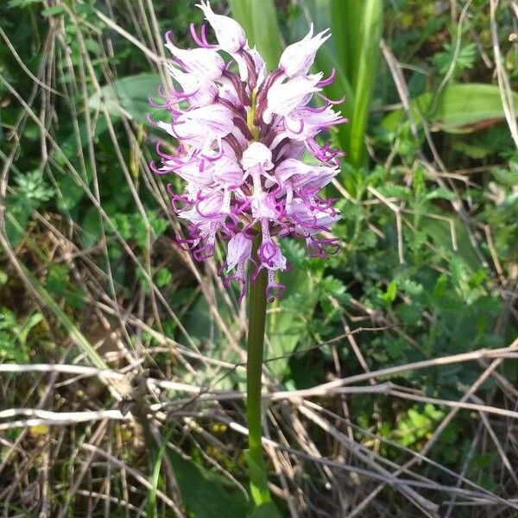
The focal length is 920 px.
Prompt: Where along the depth axis is the green stem, counting from the camera? Measure in cm. Just the number.
Response: 24.4

